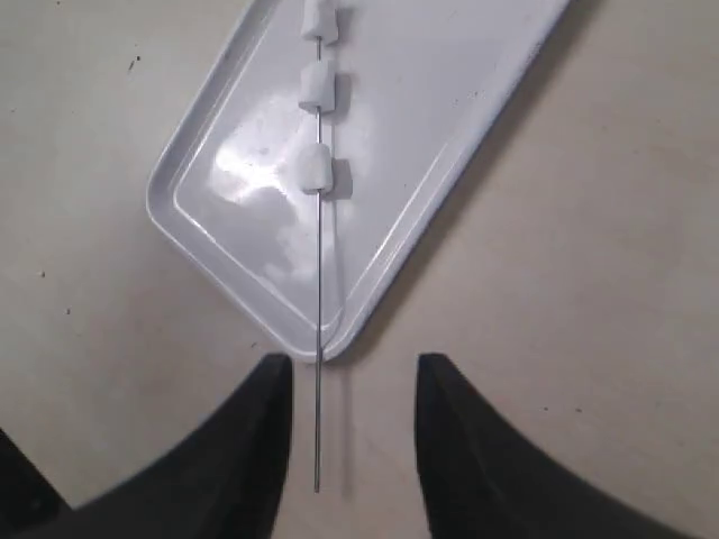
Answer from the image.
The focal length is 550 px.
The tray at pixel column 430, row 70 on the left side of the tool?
nope
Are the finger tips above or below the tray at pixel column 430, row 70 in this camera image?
below
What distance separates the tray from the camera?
0.30 m
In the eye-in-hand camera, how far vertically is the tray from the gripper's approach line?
up by 0.06 m
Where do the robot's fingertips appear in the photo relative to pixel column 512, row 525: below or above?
above
